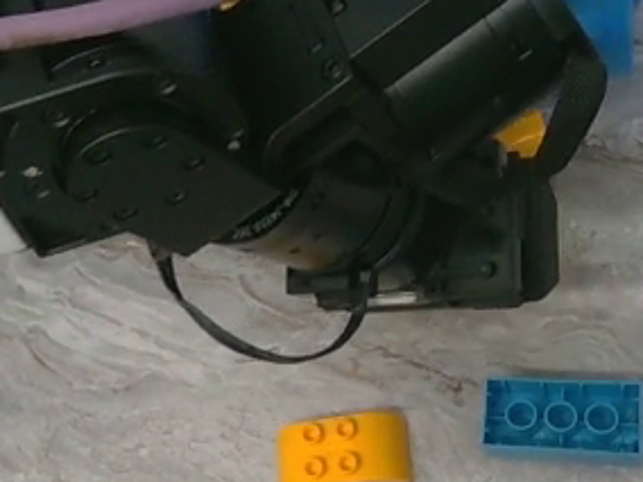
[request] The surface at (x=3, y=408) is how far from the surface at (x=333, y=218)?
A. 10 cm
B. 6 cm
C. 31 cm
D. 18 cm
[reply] C
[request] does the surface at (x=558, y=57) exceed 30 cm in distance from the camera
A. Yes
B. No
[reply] B
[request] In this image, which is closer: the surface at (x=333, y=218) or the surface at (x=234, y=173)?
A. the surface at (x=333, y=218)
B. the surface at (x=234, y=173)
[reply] B
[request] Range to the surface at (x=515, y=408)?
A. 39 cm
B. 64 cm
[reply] A
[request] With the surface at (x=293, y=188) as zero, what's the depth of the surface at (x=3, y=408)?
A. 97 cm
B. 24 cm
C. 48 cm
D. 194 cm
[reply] B
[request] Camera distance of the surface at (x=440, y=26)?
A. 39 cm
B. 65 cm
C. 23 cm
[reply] C
